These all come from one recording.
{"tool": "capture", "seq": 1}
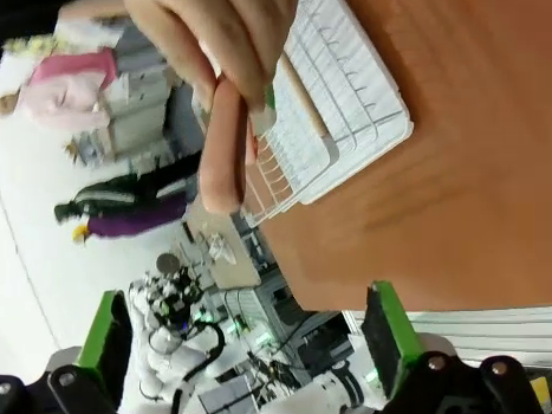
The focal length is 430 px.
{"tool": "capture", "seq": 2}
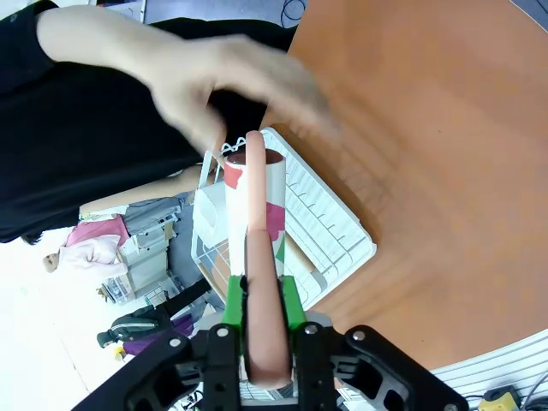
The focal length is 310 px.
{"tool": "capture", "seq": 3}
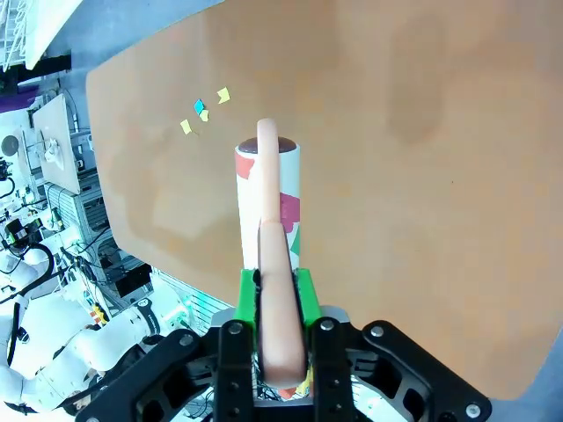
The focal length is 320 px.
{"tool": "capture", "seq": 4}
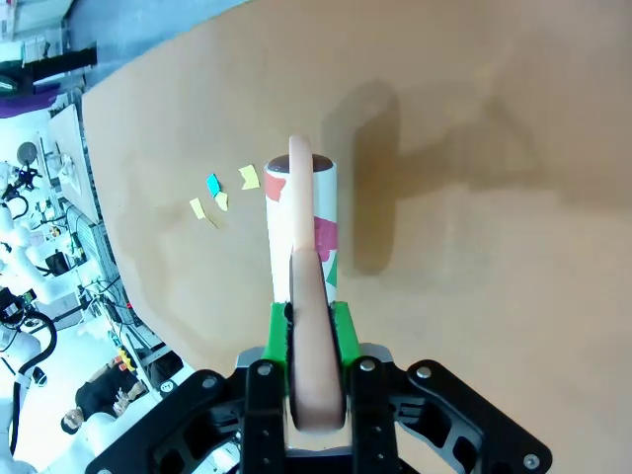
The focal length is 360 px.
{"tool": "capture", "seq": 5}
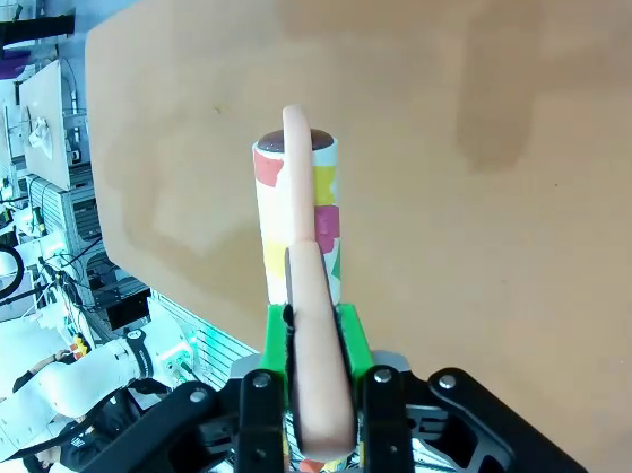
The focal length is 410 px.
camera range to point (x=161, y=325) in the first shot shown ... 1102mm
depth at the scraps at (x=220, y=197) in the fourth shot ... 369mm
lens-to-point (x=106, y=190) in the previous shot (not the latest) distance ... 698mm
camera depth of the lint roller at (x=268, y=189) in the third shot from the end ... 173mm
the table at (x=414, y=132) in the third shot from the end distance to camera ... 332mm
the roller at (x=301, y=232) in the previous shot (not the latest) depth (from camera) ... 172mm
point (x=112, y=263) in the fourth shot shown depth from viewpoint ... 1619mm
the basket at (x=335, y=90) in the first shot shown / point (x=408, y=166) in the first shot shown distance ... 176mm
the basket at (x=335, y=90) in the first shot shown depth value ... 667mm
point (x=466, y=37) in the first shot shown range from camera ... 410mm
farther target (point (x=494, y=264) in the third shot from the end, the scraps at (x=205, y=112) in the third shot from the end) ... the scraps at (x=205, y=112) in the third shot from the end
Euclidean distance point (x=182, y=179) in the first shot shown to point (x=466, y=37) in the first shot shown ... 4097mm
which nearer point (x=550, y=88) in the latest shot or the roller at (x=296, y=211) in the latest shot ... the roller at (x=296, y=211) in the latest shot
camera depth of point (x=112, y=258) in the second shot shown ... 2508mm
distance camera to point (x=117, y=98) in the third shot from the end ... 715mm
